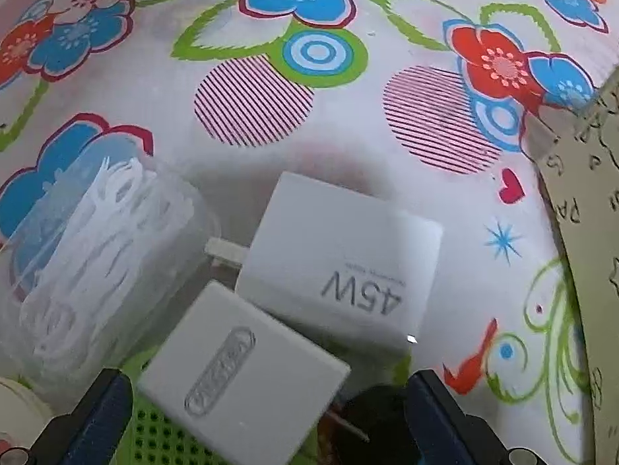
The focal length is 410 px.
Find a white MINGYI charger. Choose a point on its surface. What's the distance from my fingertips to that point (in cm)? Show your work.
Where the fingertips would meet: pixel (270, 379), depth ≈ 12.9 cm
White MINGYI charger: pixel (235, 376), depth ≈ 10.2 cm
Forward = object depth − fingertip depth = 10.2 − 12.9 = -2.7 cm
Right of the fingertips ≈ -0.9 cm
Down from the fingertips ≈ -0.8 cm
Distance = √(forward² + right² + down²) = √((-2.7)² + (-0.9)² + (-0.8)²) = 3.0 cm
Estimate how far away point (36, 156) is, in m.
0.17
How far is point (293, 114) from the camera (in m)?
0.17
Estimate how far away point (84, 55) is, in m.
0.20
